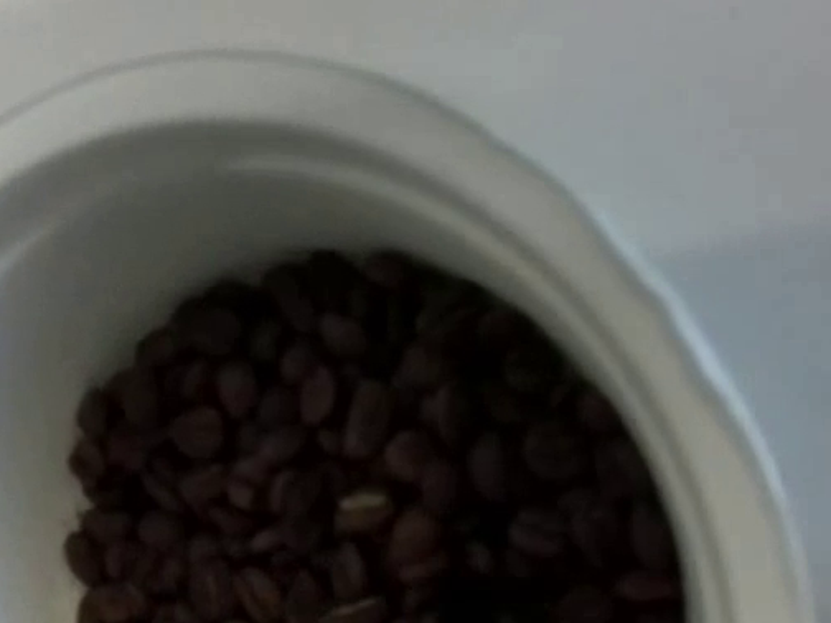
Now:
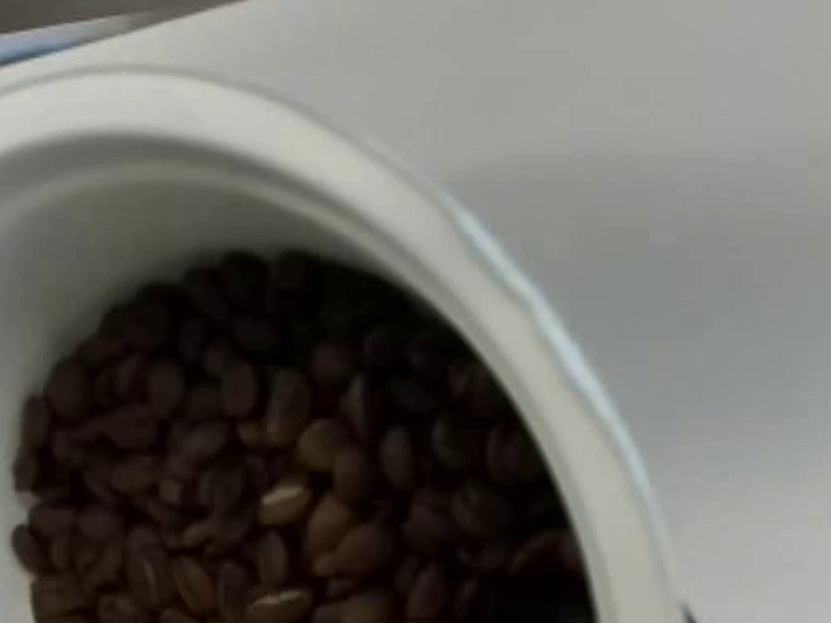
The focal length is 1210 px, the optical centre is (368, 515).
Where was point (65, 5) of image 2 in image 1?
out of view
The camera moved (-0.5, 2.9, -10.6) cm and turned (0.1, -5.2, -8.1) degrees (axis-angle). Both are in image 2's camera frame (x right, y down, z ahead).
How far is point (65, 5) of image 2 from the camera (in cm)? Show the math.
Match in image 1: out of view, so can't triangulate
Depth ≈ 161.5 cm
